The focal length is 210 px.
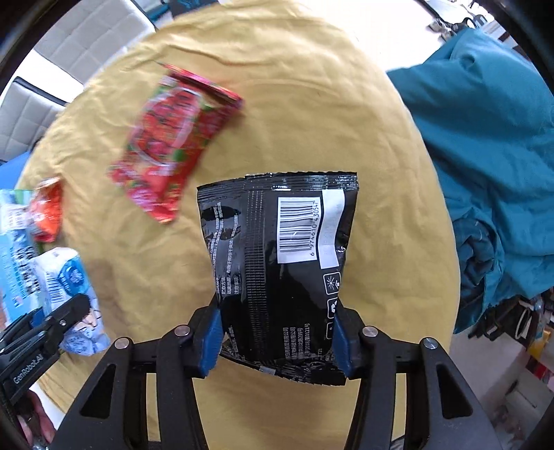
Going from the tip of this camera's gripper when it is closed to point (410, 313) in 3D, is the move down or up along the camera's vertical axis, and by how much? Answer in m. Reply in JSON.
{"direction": "down", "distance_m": 0.029}

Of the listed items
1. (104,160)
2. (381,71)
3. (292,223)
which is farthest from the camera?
(104,160)

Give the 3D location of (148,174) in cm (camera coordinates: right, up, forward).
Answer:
(-10.0, 4.8, 14.2)

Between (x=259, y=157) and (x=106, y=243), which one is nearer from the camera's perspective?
(x=259, y=157)

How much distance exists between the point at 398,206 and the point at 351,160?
0.157 feet

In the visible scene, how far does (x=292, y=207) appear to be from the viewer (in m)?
0.086

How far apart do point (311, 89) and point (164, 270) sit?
7.28 inches

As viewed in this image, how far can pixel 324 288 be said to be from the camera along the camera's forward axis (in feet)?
0.288

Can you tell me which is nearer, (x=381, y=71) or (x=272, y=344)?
(x=272, y=344)

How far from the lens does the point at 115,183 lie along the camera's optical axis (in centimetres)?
15.6

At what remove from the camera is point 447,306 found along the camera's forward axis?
0.143m

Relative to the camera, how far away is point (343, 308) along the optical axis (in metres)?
0.092

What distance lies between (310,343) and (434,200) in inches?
5.60

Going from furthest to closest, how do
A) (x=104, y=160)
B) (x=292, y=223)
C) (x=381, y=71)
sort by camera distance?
(x=104, y=160)
(x=381, y=71)
(x=292, y=223)

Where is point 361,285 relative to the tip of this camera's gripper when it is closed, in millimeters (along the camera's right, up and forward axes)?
(62, 0, 16)

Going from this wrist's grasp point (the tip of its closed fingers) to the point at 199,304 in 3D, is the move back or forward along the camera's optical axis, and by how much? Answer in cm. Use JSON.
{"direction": "forward", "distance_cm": 2.9}

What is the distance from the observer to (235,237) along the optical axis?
8.8cm

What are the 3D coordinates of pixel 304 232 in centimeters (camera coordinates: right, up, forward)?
(1.2, 0.1, 8.6)

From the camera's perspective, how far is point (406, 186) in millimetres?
134

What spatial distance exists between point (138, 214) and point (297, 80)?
17.1 cm

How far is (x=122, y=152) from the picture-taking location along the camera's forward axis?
0.497ft

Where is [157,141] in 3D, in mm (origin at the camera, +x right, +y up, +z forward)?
(-90, 72, 134)

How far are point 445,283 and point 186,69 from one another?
300 millimetres

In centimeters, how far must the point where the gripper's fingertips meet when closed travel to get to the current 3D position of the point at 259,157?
9.3

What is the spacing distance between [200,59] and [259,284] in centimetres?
19.6

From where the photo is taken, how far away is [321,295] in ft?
0.286

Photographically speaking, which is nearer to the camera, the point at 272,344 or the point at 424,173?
the point at 272,344
